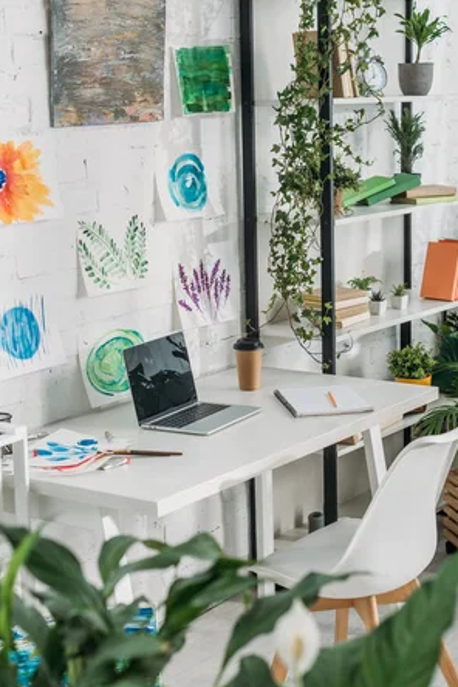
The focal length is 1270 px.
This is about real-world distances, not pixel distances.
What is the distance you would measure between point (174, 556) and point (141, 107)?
238 centimetres

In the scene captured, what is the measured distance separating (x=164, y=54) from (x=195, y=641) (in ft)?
5.36

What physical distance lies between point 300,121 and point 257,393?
81 cm

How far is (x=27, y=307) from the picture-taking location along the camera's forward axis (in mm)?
3152

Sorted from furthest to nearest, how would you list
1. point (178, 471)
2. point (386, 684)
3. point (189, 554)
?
point (178, 471)
point (189, 554)
point (386, 684)

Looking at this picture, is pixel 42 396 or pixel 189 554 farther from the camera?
pixel 42 396

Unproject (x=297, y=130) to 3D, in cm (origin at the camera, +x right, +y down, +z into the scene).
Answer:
(20, -62, 368)

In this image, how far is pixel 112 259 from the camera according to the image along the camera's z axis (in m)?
3.39

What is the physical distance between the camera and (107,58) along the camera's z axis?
130 inches

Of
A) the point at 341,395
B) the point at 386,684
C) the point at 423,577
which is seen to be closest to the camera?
the point at 386,684

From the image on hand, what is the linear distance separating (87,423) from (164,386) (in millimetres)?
221

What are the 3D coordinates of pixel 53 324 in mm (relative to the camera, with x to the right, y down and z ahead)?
(-447, -49, 3236)

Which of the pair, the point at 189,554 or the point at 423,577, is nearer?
the point at 189,554

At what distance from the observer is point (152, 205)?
3.54 meters

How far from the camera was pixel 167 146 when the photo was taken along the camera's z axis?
3.57 meters

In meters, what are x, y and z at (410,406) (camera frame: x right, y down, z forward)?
(0.49, 0.17, 3.48)

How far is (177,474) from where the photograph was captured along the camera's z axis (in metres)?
2.82

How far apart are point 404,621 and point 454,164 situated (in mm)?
4082

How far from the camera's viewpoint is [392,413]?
3.39 m

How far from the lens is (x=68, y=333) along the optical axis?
329 cm

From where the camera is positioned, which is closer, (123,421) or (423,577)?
(123,421)

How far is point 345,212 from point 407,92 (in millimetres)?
645

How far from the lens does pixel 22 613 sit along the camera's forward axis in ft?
3.85
